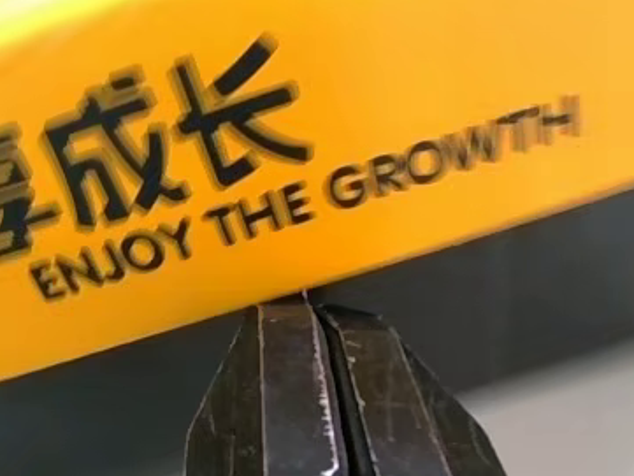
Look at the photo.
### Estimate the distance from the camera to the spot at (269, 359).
about 7.4 centimeters

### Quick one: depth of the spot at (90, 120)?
about 7.0 centimeters

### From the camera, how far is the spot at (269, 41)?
about 6.9 centimeters

